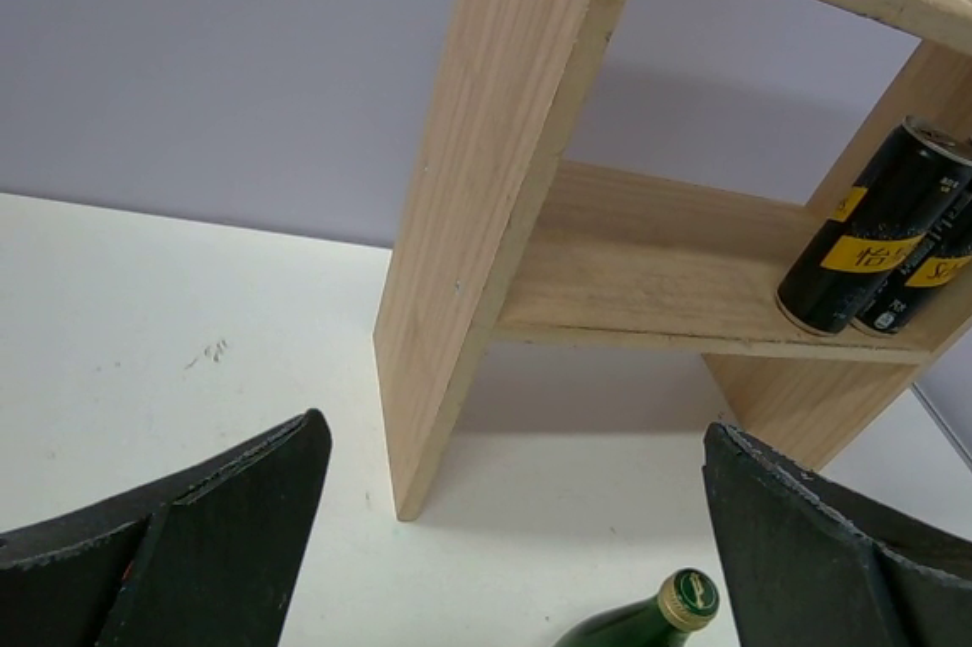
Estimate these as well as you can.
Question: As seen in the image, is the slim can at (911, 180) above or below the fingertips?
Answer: above

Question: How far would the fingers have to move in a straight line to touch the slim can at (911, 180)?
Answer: 36.3 cm

